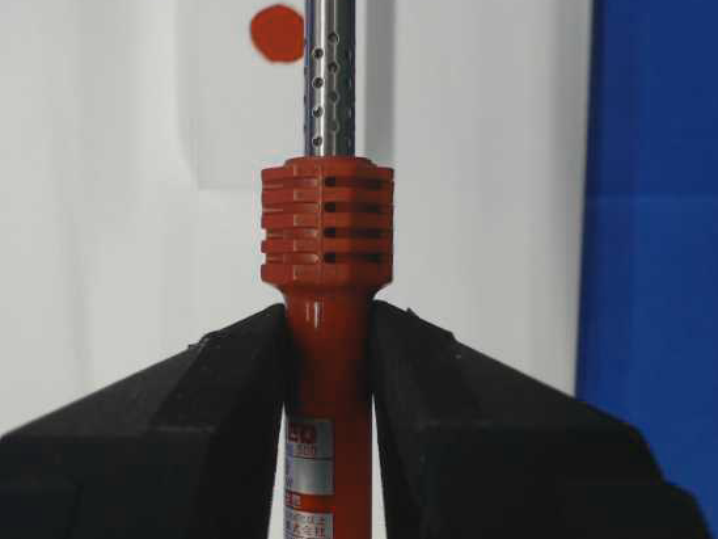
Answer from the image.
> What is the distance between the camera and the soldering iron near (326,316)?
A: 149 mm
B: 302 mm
A
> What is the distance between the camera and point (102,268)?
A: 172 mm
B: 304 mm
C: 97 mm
B
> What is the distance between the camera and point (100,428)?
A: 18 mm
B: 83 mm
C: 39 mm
B
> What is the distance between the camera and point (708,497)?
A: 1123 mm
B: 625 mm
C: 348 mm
C
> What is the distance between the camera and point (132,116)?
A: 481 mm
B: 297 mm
B
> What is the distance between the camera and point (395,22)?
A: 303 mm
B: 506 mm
A
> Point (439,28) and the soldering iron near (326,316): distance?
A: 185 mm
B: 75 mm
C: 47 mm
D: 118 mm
A
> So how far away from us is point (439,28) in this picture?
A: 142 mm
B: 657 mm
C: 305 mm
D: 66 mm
C
